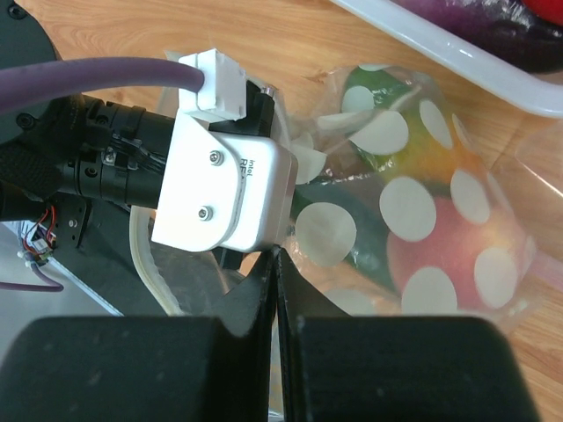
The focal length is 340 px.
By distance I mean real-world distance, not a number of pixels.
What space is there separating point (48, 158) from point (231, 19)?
0.266 meters

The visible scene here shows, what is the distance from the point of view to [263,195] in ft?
0.383

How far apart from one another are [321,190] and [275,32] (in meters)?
0.218

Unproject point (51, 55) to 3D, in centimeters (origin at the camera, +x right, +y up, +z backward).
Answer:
(-7.4, 5.0, -11.0)

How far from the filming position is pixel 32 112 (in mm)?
108

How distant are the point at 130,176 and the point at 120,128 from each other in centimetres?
2.4

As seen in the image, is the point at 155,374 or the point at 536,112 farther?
the point at 536,112

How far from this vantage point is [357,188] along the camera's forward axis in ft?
0.570

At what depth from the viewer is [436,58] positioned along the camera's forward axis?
167mm

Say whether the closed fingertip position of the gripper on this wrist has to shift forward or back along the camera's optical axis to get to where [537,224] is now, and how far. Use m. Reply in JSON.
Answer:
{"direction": "forward", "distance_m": 0.081}

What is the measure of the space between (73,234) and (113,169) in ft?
1.134

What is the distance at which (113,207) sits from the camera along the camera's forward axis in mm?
427

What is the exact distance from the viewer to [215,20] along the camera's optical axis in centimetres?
35.0

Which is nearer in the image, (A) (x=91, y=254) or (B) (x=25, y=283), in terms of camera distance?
(A) (x=91, y=254)

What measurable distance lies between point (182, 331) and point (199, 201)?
9.0 centimetres

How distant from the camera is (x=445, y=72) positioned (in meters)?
0.257

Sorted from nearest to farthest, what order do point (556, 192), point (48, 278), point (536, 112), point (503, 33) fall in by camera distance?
point (536, 112) → point (503, 33) → point (556, 192) → point (48, 278)

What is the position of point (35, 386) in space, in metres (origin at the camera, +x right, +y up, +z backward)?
(-0.022, -0.016, -0.030)

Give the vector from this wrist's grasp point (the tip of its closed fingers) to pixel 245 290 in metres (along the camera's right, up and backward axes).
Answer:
(-0.008, -0.002, 0.054)

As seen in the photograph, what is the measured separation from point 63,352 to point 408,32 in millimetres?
194

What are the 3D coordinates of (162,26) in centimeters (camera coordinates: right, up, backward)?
(-13.1, 20.7, -38.2)

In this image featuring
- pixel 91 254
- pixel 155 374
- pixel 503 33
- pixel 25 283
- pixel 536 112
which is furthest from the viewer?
pixel 25 283

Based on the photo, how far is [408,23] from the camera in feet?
0.560

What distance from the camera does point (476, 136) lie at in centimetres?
24.9

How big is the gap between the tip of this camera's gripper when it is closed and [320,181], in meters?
0.047

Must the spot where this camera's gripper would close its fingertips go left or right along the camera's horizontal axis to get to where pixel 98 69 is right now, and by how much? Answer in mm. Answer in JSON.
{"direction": "left", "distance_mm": 43}

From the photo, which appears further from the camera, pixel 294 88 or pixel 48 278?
pixel 48 278
